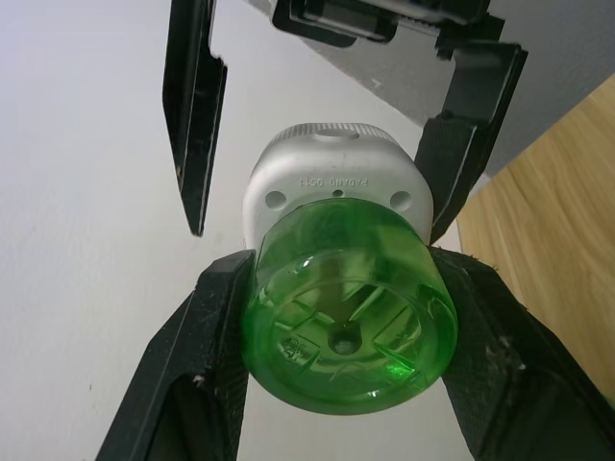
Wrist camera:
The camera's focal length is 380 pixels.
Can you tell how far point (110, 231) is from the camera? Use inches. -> 8.6 in
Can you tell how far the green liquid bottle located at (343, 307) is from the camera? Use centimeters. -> 7.2 cm
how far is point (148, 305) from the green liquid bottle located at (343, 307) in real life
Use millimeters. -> 161 mm
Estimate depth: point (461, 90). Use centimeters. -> 12.0 cm
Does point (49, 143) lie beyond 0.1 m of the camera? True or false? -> true
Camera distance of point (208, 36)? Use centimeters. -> 9.8 cm
